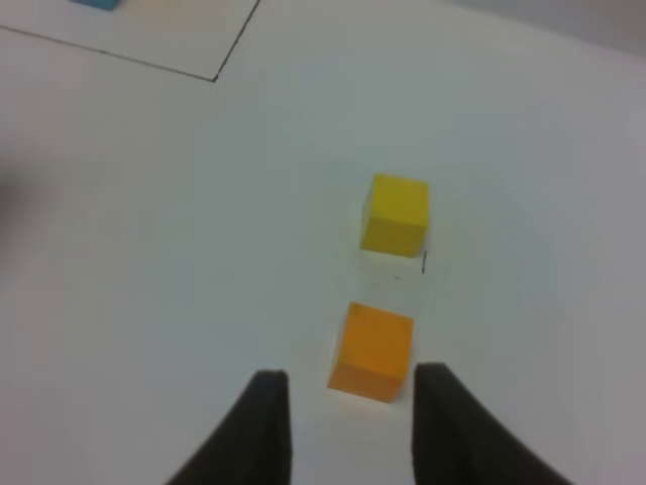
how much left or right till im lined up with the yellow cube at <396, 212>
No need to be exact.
right 5 cm
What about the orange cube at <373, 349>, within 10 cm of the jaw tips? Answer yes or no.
no
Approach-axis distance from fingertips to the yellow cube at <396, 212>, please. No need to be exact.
29 cm
